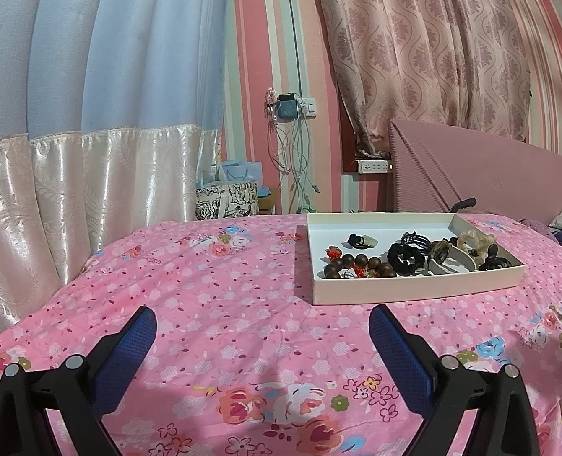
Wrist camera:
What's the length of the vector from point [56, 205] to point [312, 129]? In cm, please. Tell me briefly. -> Roughly 104.6 cm.
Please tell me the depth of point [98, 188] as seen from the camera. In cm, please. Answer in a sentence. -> I'd estimate 41.6 cm.
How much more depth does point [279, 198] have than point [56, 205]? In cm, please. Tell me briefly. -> 93.5 cm.
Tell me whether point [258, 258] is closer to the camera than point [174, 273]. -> No
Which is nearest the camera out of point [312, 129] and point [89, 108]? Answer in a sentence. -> Point [89, 108] is closer to the camera.
